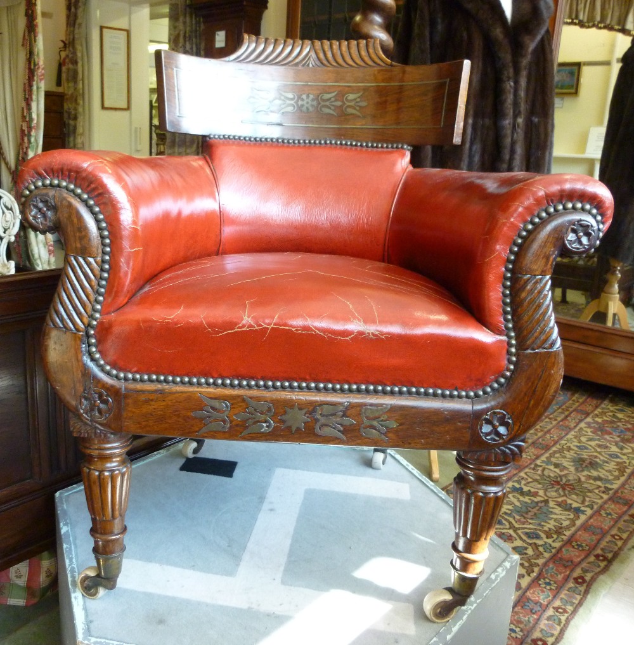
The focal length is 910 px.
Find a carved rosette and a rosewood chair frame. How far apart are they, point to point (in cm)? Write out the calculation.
Carved rosette: at (42, 214), depth ≈ 113.6 cm
Rosewood chair frame: at (319, 403), depth ≈ 117.2 cm
Gap in the image plane ≈ 42.1 cm
Depth gap = 117.2 - 113.6 = 3.6 cm
Straight-line distance = √(gap in the image plane² + depth gap²) = √(42.1² + 3.6²) = 42.3 cm
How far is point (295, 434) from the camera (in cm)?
118.7
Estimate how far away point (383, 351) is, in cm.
114.9
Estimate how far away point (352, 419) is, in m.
1.176
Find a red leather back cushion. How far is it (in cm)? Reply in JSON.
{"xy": [305, 196], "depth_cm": 159.9}
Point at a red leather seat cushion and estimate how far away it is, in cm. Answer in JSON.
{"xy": [299, 324], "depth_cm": 114.2}
